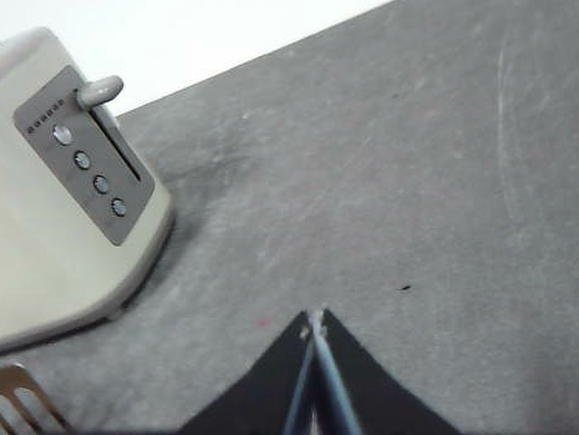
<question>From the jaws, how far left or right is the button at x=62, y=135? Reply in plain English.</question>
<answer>16.6 cm left to line up with the button at x=62, y=135.</answer>
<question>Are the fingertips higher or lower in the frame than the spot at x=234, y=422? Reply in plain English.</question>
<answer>In the frame, the fingertips appear higher than the spot at x=234, y=422.</answer>
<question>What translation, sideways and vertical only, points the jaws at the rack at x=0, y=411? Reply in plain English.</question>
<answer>19.2 cm left and 16.3 cm down, roughly.</answer>
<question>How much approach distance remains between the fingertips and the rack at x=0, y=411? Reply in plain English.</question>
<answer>Still 17.3 cm.</answer>
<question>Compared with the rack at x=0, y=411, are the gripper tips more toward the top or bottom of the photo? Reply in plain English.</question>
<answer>The gripper tips are nearer the top of the photo than the rack at x=0, y=411.</answer>
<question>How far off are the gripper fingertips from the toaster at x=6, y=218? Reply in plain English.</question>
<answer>Close to 29.2 cm.</answer>
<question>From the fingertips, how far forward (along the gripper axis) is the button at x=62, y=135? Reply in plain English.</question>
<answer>Approximately 26.0 cm.</answer>
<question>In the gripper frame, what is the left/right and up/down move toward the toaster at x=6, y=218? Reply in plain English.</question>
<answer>In the gripper's own frame, pointing the fingers straight at the toaster at x=6, y=218 calls for a shift of 18.8 cm left and 5.4 cm down.</answer>
